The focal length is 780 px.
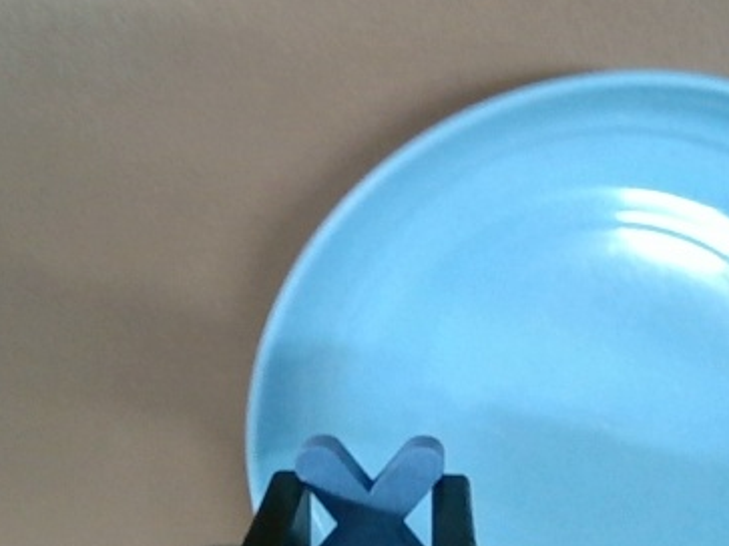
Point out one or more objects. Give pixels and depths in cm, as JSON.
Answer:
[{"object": "blue plate", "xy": [713, 360], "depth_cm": 21.9}]

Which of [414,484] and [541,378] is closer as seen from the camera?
[414,484]

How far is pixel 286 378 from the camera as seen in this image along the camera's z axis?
0.704ft

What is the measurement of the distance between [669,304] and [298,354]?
10.6cm

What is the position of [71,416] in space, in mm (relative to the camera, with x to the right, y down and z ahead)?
(-87, 43, 239)

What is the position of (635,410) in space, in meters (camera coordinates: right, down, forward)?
(0.079, 0.040, 0.224)

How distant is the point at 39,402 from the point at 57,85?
0.093 metres

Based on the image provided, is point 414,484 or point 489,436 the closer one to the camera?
point 414,484

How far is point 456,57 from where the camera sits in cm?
21.0

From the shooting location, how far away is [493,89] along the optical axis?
211 mm

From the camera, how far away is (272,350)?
20.7 centimetres

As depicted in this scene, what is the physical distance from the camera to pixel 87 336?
234 millimetres

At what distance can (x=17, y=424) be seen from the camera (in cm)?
24.1

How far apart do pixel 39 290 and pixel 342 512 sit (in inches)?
4.95

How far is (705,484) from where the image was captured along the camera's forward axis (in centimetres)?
22.6

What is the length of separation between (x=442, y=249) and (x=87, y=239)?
0.102 meters

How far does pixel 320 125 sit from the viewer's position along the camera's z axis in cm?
21.6

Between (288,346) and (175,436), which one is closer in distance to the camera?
(288,346)
